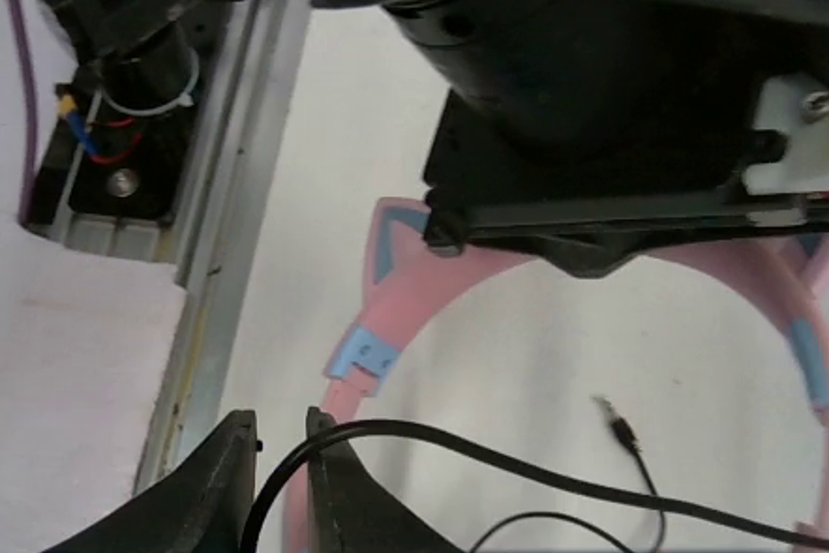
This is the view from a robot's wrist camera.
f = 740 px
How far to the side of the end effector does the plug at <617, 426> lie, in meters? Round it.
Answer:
right by 0.17 m
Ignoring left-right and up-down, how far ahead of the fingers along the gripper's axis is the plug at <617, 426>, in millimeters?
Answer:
132 mm
